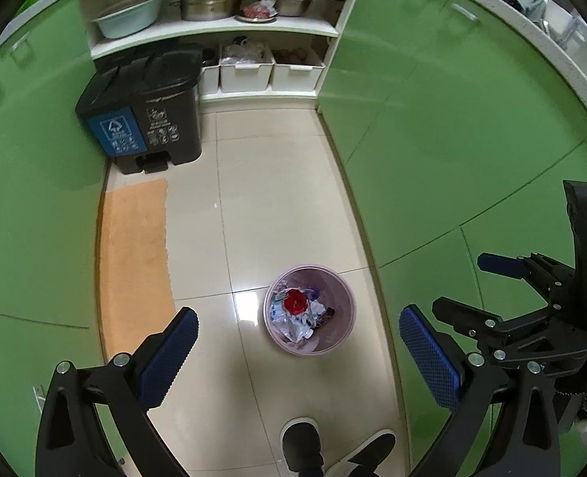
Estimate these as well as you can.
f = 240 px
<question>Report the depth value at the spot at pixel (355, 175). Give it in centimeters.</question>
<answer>79.7</answer>
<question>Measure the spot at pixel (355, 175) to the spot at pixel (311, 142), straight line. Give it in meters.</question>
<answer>0.277</answer>
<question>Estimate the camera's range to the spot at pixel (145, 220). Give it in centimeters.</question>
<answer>71.7</answer>
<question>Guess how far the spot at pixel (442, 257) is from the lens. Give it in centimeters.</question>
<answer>46.8</answer>
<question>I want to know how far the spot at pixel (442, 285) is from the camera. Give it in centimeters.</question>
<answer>47.2</answer>
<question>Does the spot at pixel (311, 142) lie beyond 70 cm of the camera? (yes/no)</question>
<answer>Yes</answer>
